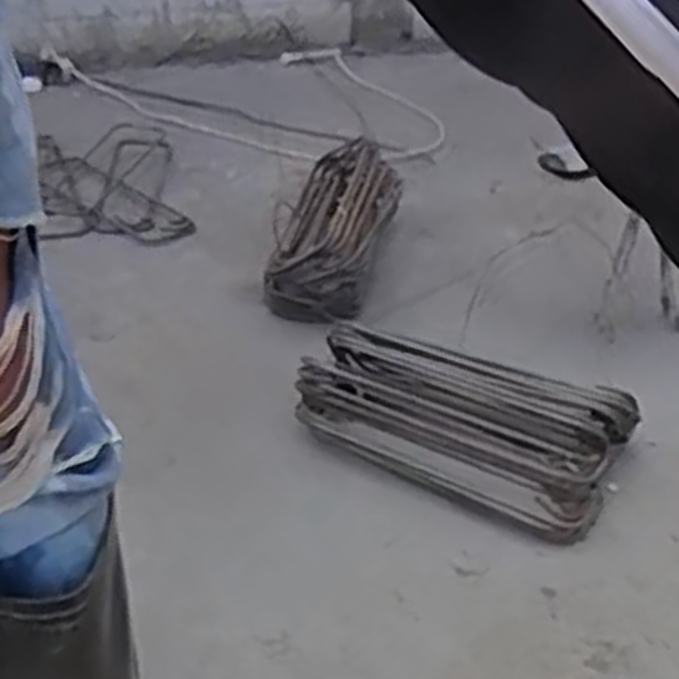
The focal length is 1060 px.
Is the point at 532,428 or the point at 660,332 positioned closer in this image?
the point at 532,428

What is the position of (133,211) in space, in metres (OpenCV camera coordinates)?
(-0.353, -0.218, 1.848)

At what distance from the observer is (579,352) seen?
151.3 centimetres

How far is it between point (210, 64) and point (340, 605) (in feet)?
5.628

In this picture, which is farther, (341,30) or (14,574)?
(341,30)

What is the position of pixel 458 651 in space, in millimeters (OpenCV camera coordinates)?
(117, 308, 1033)

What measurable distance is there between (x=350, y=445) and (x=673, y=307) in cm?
56.4

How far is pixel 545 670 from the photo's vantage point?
1008 millimetres

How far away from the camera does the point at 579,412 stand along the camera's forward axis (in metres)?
1.214

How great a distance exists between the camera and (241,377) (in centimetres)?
140.0

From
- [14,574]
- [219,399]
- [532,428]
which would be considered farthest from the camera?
[219,399]

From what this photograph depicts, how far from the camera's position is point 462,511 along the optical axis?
1192mm

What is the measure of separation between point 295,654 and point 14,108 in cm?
63.9

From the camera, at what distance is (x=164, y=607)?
41.52 inches

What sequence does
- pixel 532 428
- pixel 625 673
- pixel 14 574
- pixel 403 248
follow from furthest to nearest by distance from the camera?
pixel 403 248
pixel 532 428
pixel 625 673
pixel 14 574

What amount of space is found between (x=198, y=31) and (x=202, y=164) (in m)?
0.583

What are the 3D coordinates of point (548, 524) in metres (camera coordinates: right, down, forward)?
(0.232, 0.205, 1.162)

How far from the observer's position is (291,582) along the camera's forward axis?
3.615 ft

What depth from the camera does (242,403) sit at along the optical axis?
1351 millimetres

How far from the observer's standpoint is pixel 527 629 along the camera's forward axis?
1.055 m

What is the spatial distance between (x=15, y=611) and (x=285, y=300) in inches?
38.40

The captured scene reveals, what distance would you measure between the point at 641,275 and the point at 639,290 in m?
0.031

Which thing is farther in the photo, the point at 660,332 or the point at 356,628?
the point at 660,332
